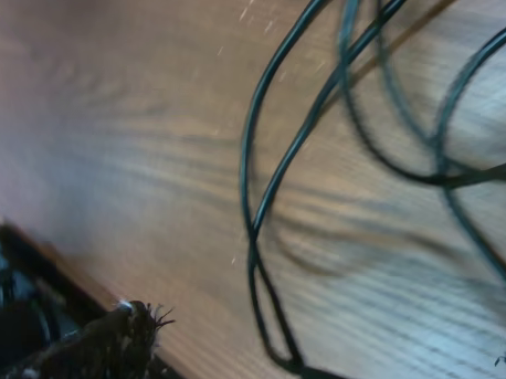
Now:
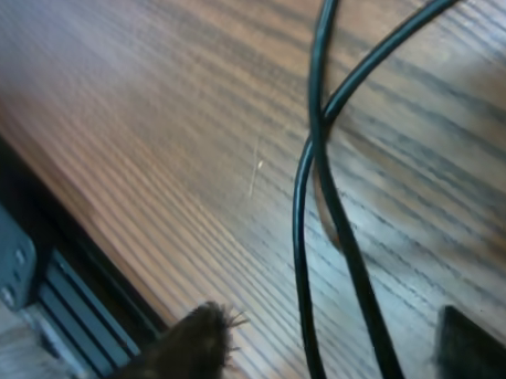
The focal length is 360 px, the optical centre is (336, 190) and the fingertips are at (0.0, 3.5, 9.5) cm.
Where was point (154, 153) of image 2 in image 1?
[172, 271]
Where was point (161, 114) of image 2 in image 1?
[172, 245]
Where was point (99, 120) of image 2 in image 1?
[137, 259]
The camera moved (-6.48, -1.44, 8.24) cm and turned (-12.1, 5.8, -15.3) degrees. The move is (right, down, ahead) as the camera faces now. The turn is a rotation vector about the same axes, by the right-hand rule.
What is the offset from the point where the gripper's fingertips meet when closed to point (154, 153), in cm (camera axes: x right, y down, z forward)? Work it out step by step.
Same point in image 1: (172, 271)
Lens distortion: small
With the camera's turn undone = (172, 271) rotated by (12.1, -5.8, 15.3) degrees = (122, 144)
Shift in x = 122 − 154 = -32 px
Pixels from centre = 122 − 336 = -214 px
Depth = (focal length × move right − pixels from centre × move ahead) ÷ shift = (360 × (-6.48) − (-214) × 8.24) ÷ (-32) = (-2332.8 − (-1763.36)) ÷ (-32) = -569.44 ÷ (-32) = 17.8 cm
Right of the camera = (x − centre x) × depth ÷ focal length = (154 − 336) × 17.8 ÷ 360 = -9.0 cm
Down from the camera = (y − centre y) × depth ÷ focal length = (153 − 190) × 17.8 ÷ 360 = -1.8 cm
From the fingertips = (right, down, depth) − fingertips = (-9.0, -1.8, 17.8) − (0.0, 3.5, 9.5) = (-9.0, -5.3, 8.3) cm
Between the fingers? no
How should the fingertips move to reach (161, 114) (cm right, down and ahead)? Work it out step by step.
Same point in image 1: (172, 245)
Lens distortion: small
With the camera's turn undone = (172, 245) rotated by (12.1, -5.8, 15.3) degrees = (126, 117)
Shift in x = 126 − 161 = -35 px
Pixels from centre = 126 − 336 = -210 px
Depth = (focal length × move right − pixels from centre × move ahead) ÷ shift = (360 × (-6.48) − (-210) × 8.24) ÷ (-35) = (-2332.8 − (-1730.4)) ÷ (-35) = -602.4 ÷ (-35) = 17.2 cm
Right of the camera = (x − centre x) × depth ÷ focal length = (161 − 336) × 17.2 ÷ 360 = -8.4 cm
Down from the camera = (y − centre y) × depth ÷ focal length = (114 − 190) × 17.2 ÷ 360 = -3.6 cm
From the fingertips = (right, down, depth) − fingertips = (-8.4, -3.6, 17.2) − (0.0, 3.5, 9.5) = (-8.4, -7.1, 7.7) cm
Between the fingers? no
